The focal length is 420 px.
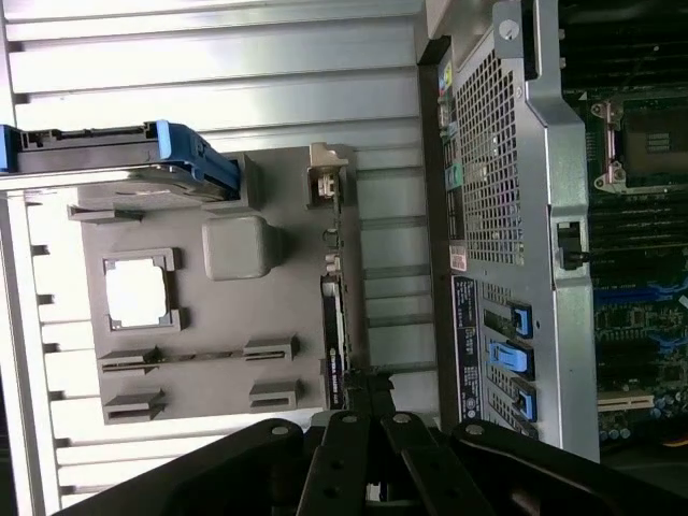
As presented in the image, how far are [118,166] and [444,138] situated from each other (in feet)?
0.735

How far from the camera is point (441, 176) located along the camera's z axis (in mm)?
321

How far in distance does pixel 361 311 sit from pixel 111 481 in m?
0.254

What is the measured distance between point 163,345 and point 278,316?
94 mm

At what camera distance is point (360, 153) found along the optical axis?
33.7cm

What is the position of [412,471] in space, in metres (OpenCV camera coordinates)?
(0.014, 0.041, 0.083)

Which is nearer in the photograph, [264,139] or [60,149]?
[60,149]

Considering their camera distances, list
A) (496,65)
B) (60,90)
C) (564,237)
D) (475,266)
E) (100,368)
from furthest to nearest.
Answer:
(60,90)
(100,368)
(475,266)
(496,65)
(564,237)

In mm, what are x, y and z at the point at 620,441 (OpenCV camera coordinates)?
(218, 140, 329)

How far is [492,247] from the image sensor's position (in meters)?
0.242

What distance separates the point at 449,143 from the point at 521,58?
0.383 ft

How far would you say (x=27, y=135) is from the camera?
0.557 feet

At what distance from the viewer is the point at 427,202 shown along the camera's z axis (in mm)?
324

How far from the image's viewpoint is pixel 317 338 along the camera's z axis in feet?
1.110

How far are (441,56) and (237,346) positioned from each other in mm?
267

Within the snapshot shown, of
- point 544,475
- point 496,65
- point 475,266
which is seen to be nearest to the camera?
point 544,475

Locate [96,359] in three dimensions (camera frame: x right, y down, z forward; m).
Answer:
(-0.184, 0.072, 0.313)

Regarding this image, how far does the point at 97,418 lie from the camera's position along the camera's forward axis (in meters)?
0.347

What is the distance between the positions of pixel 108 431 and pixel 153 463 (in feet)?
0.151

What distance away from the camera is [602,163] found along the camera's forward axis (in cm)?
32.1

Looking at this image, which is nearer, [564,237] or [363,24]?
[564,237]

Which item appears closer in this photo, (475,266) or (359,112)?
(475,266)

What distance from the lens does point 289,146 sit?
0.336 meters
